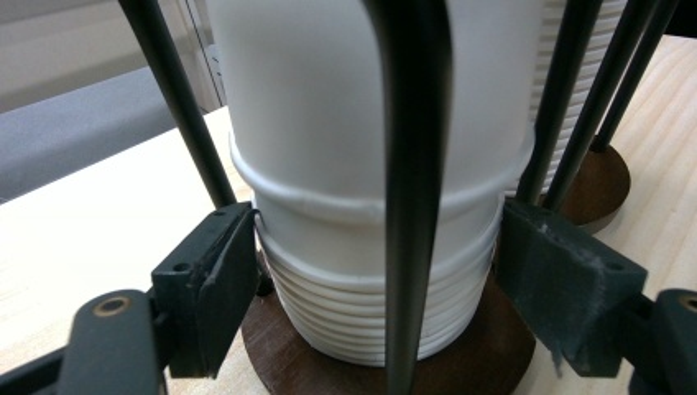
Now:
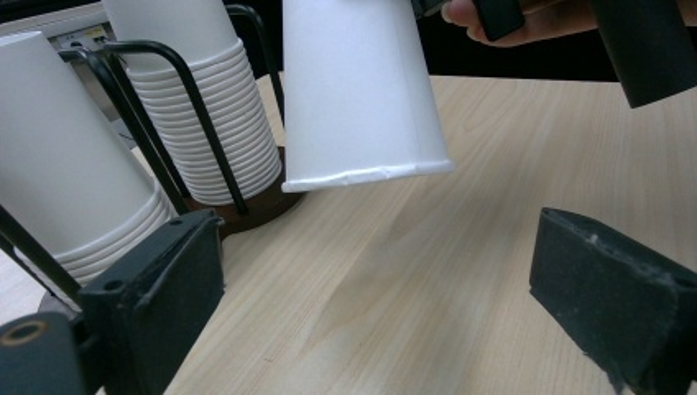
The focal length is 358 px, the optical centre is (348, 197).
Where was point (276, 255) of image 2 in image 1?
hidden
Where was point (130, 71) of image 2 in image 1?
out of view
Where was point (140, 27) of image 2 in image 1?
out of view
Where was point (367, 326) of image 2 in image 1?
out of view
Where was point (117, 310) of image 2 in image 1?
on the gripper
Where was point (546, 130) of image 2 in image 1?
out of view
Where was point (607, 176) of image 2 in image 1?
out of view
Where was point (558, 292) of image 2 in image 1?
on the gripper
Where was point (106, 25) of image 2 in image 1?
out of view
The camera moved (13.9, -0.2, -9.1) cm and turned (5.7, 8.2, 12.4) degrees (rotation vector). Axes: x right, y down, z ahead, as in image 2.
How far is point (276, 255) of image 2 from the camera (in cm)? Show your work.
In image 1: hidden, so can't triangulate
Depth ≈ 22.8 cm
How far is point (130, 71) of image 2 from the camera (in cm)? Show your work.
In image 1: out of view, so can't triangulate
Depth ≈ 21.7 cm
